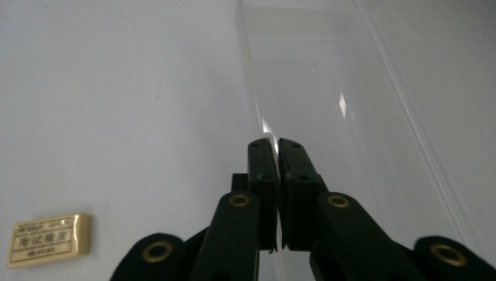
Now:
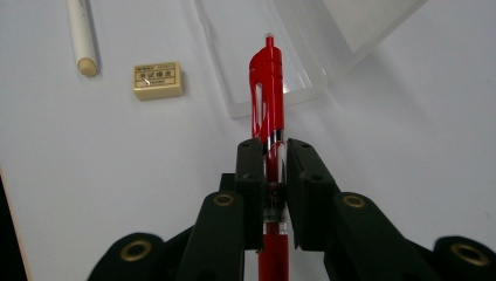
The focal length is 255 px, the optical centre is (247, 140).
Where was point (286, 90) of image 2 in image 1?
hidden
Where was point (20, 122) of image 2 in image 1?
out of view
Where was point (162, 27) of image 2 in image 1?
[70, 148]
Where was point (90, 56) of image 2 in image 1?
out of view
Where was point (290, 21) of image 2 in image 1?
[235, 134]
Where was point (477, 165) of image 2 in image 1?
out of view
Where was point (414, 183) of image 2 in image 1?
out of view
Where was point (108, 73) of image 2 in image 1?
out of view
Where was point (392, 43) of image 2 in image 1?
[355, 162]
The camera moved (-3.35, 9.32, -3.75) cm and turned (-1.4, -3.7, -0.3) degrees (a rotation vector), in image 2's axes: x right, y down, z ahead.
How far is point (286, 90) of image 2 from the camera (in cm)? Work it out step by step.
Match in image 1: hidden, so can't triangulate
Depth by eye: about 19.0 cm
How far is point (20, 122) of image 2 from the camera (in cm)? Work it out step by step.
Match in image 1: out of view, so can't triangulate
Depth by eye: about 17.2 cm
